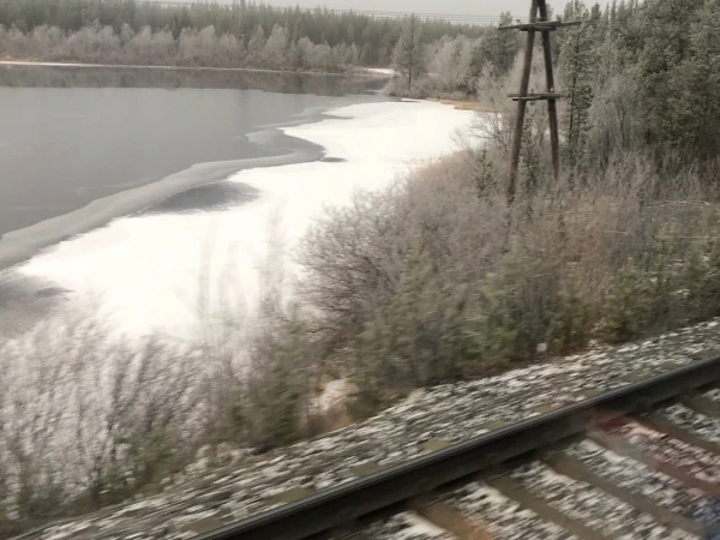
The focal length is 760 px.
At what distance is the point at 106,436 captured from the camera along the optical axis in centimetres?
815

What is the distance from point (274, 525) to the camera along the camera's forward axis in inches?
165

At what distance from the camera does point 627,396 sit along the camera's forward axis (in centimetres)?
579

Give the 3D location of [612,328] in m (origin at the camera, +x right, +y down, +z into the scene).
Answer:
(3.31, 0.76, 9.72)

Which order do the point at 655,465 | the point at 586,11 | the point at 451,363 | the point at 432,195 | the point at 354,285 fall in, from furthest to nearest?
the point at 586,11 > the point at 432,195 > the point at 354,285 > the point at 451,363 > the point at 655,465

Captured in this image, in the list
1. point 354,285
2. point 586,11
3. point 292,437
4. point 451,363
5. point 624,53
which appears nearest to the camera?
point 292,437

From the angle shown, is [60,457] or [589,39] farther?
[589,39]

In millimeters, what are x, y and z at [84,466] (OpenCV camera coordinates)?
(-2655, 1902, 7598)

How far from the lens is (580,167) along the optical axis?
26.6 metres

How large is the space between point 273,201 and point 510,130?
8.77 meters

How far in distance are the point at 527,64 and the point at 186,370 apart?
1111 cm

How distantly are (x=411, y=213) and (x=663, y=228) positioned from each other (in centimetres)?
483

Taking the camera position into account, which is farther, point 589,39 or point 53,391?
point 589,39

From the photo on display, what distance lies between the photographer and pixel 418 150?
3717 cm

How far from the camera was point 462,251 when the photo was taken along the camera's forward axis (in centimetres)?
1280

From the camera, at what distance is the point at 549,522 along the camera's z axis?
4.29 meters

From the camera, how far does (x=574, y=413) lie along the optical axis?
548 centimetres

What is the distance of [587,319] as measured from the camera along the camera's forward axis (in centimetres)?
1049

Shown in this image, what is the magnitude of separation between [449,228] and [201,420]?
694 cm

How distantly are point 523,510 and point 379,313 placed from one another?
6.16 metres

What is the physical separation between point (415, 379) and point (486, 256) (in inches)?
186

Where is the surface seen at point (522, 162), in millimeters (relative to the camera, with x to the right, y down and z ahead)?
(5177, -3421, 23805)
